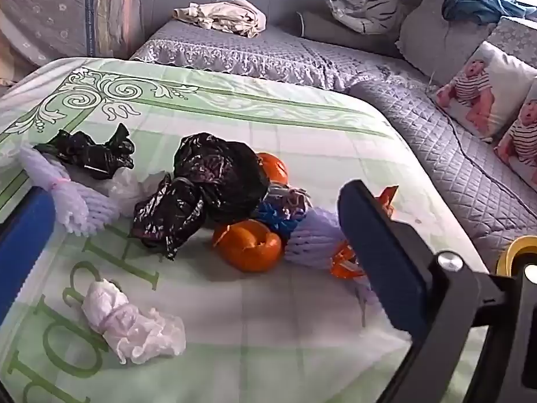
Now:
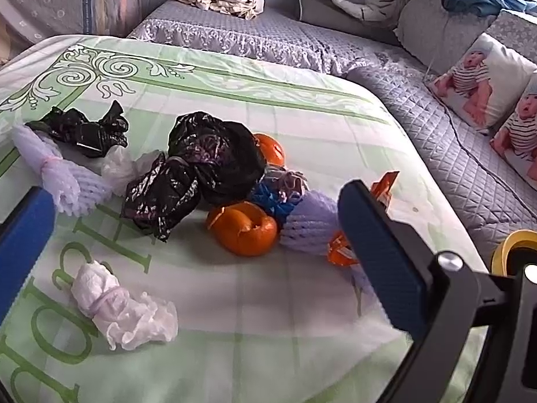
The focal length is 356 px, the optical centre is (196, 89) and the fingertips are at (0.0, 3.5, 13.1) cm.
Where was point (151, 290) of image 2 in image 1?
[159, 306]
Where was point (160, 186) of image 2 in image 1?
[166, 206]
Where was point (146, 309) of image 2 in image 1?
[155, 324]
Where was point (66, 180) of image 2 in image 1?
[75, 201]
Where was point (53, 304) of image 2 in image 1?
[64, 321]
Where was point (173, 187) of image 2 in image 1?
[179, 207]
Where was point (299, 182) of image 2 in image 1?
[303, 199]
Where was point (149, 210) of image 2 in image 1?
[157, 230]
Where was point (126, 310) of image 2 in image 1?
[135, 326]
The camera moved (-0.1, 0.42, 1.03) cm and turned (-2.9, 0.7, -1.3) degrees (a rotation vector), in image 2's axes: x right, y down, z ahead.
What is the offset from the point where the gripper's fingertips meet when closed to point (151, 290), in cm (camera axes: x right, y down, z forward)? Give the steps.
In image 1: (159, 306)
Lens distortion: too large to triangulate
Estimated depth ≈ 25.0 cm
Right of the camera ≈ -3.6 cm
Down from the camera ≈ 16.1 cm
From the fingertips = (right, down, depth) - fingertips = (-3.6, 16.1, 25.0) - (0.0, 3.5, 13.1) = (-3.6, 12.6, 11.9) cm
If I closed now, would that point be between the fingertips? no
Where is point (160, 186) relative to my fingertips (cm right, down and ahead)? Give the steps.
In image 1: (166, 206)
Lens distortion: small
Corrected for the turn = (166, 206) rotated by (2.9, -0.7, 1.3) degrees = (160, 186)
Parallax in x = 160 - 160 = 0 px, too small to triangulate
Estimated depth ≈ 29.7 cm
Right of the camera ≈ -3.1 cm
Down from the camera ≈ 8.4 cm
From the fingertips = (right, down, depth) - fingertips = (-3.1, 8.4, 29.7) - (0.0, 3.5, 13.1) = (-3.1, 4.9, 16.6) cm
If I closed now, would that point be between the fingertips? no
